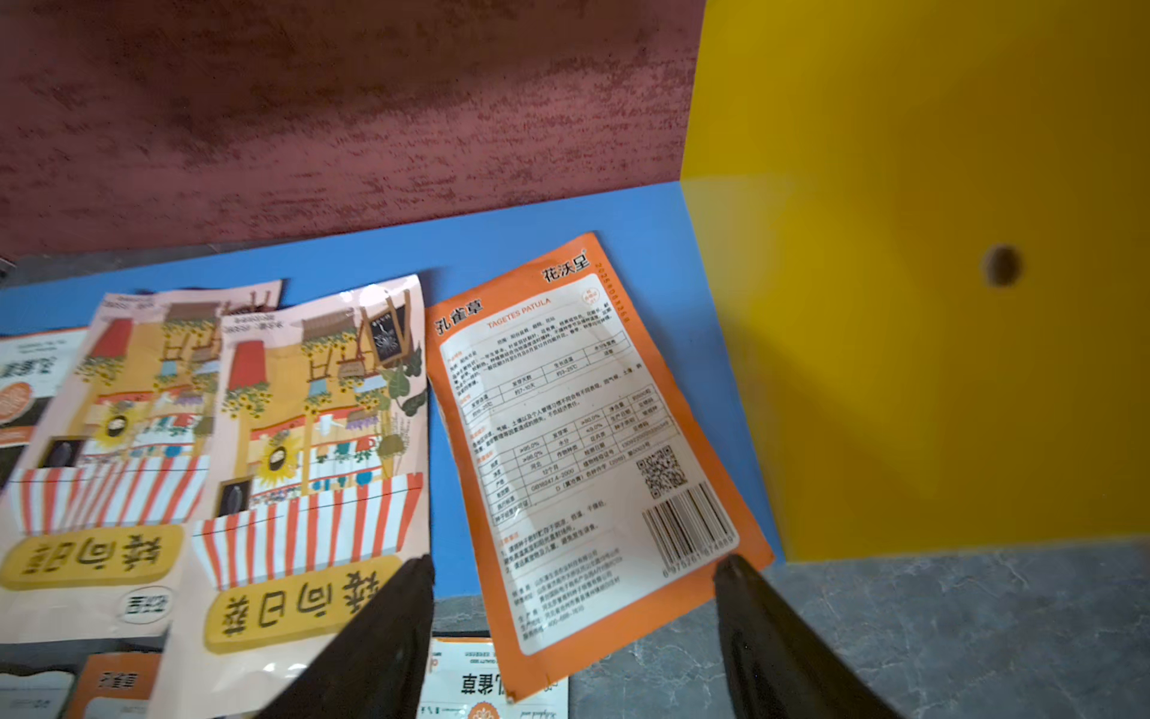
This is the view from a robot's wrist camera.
Prompt: Can you estimate how long the orange seed bag at 579,422 is?
[A] 172 mm
[B] 100 mm
[C] 296 mm
Response: [A]

Prompt: How far into the scene is the orange seed bag at 579,422, counting from the camera?
[A] 323 mm
[B] 187 mm
Response: [B]

Prompt: Check whether the width of the orange seed bag at 579,422 is under 200 mm.
[A] No
[B] Yes
Response: [B]

